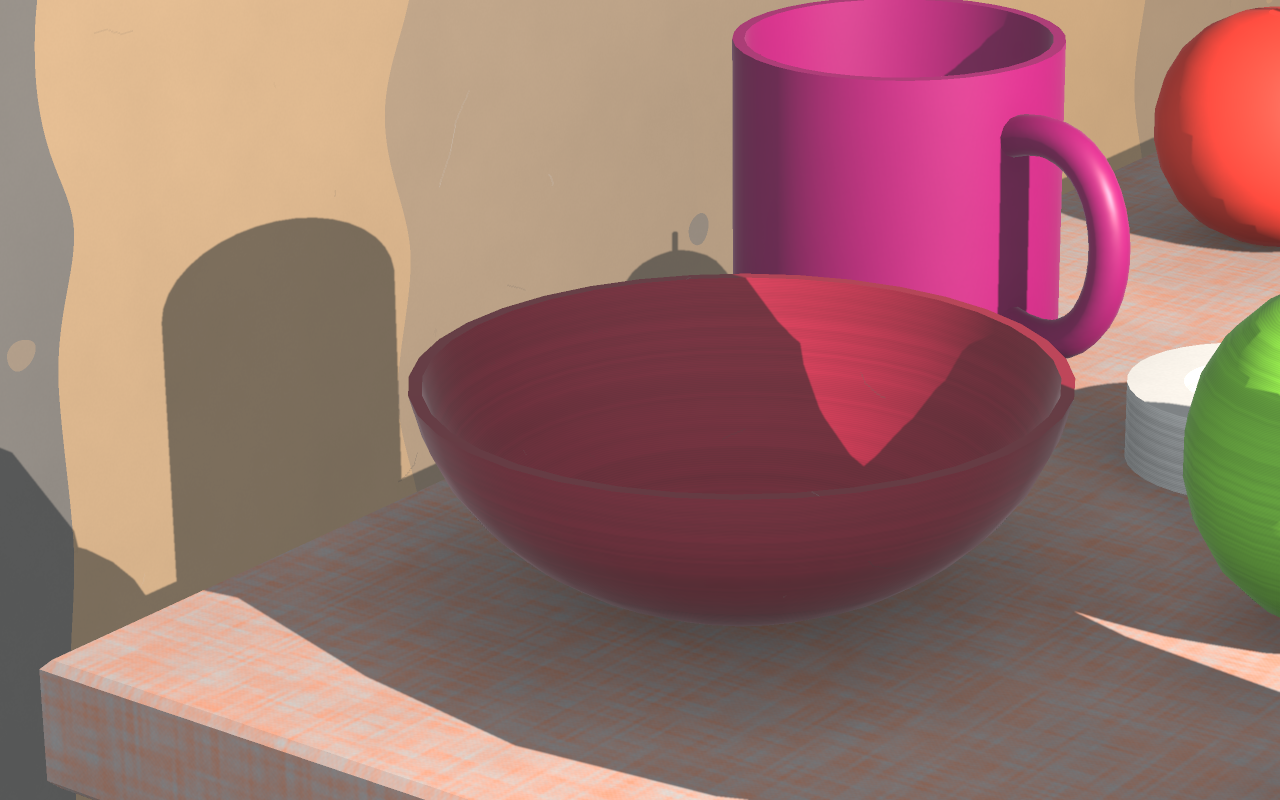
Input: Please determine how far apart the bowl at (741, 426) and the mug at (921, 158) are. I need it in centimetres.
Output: Roughly 8.0 centimeters.
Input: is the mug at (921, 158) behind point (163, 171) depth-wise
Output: No
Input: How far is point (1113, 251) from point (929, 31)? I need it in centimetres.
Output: Looks like 10.8 centimeters.
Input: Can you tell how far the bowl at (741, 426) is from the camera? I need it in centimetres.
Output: Close to 88.5 centimeters.
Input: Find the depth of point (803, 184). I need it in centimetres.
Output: Looks like 91.6 centimeters.
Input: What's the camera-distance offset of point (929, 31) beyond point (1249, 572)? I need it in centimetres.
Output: By about 19.1 centimeters.
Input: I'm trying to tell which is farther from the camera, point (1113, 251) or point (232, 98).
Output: point (232, 98)
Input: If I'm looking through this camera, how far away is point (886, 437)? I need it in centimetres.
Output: Depth: 87.3 centimeters.
